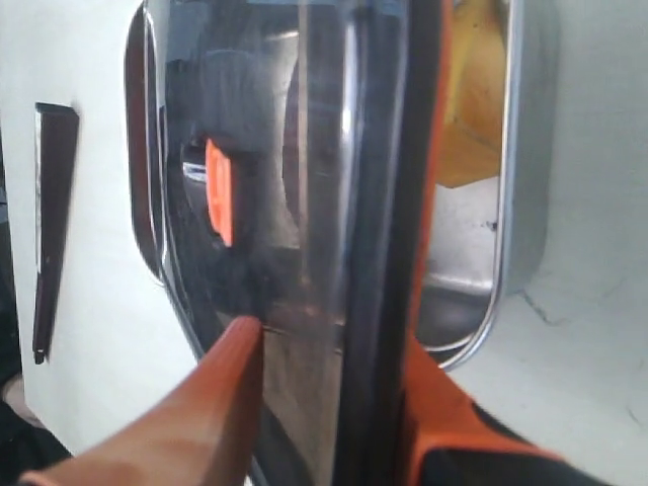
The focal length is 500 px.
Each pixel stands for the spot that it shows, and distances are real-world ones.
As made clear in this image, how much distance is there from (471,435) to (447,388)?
1.4cm

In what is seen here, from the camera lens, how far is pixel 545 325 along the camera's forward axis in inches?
7.38

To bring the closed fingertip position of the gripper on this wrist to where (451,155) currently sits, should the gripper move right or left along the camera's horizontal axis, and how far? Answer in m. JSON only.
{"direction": "right", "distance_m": 0.048}

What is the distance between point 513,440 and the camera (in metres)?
0.071

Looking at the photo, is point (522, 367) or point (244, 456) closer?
point (244, 456)

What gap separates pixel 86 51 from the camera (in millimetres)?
462

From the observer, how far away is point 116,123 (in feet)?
1.421

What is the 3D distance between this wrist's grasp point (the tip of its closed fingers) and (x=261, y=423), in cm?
2.0

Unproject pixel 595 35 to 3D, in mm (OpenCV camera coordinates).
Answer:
(91, -62, 167)

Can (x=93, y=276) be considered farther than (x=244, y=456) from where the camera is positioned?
Yes

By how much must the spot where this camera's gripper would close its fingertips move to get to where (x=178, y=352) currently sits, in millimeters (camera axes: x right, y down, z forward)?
(-112, 71, 272)

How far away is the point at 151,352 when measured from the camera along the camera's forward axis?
1.399ft

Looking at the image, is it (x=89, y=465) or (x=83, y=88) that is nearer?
(x=89, y=465)

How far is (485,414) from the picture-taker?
0.078m

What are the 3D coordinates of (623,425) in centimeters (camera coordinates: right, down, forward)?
(10.3, 7.0, 17.2)

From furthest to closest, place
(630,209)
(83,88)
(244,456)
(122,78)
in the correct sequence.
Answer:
(83,88)
(122,78)
(630,209)
(244,456)

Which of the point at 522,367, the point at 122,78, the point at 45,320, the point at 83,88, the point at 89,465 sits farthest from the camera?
the point at 45,320

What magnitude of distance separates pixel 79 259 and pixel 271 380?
1.575 ft

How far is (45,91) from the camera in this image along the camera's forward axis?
1.808ft

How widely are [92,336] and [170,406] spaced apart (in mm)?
499

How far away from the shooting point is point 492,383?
0.671 feet

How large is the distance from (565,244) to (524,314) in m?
0.031

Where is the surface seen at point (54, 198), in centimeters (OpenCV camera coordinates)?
(-28.4, -2.4, 53.2)

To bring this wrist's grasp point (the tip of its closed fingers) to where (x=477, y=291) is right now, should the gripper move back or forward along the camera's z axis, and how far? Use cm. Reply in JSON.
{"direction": "forward", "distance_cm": 8.3}

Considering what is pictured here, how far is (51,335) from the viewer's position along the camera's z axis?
62.0cm

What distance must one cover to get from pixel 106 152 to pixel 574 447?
16.54 inches

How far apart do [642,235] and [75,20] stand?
49.8cm
